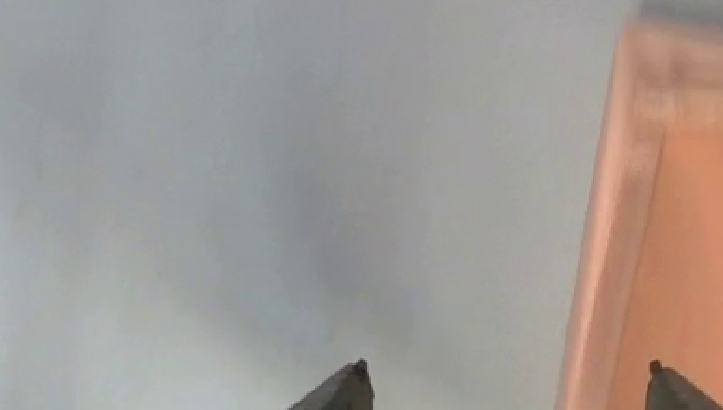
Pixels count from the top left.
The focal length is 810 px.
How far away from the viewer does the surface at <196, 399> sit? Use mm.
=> 336 millimeters.
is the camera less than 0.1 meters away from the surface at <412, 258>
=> No.
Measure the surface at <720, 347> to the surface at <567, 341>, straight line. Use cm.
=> 4 centimeters.
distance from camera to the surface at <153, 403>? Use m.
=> 0.36 meters.
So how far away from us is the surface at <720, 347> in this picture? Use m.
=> 0.18 meters.
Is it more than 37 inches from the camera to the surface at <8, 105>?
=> No.
